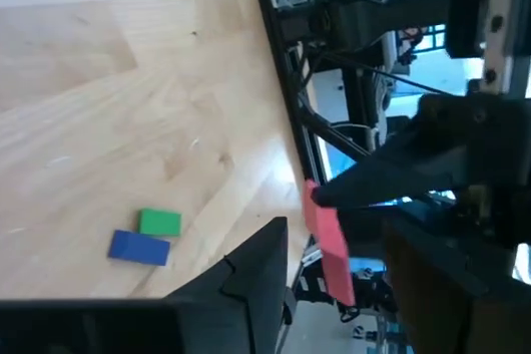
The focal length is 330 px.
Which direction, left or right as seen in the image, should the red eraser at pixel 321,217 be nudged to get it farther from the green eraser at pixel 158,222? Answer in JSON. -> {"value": "right"}
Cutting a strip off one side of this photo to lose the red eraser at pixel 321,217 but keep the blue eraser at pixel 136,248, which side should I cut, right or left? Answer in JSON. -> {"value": "right"}
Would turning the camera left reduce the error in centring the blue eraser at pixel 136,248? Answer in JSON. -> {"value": "yes"}
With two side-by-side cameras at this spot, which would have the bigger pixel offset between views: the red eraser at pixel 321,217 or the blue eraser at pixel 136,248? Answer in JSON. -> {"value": "the red eraser"}
